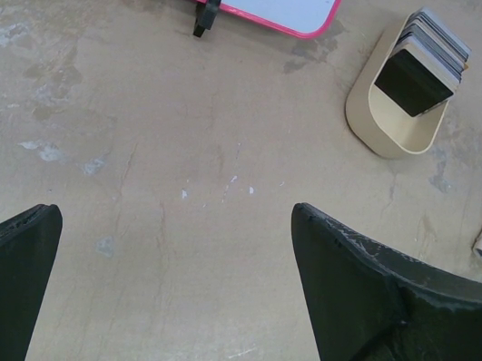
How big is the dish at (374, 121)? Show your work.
Actual size ≈ 17.8 cm
Opposite edges: (373, 152), (439, 21)
Apparent size = √((439 − 373)² + (152 − 21)²) = 147 px
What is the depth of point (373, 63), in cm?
44.9
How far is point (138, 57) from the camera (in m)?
0.38
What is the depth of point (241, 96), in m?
0.41
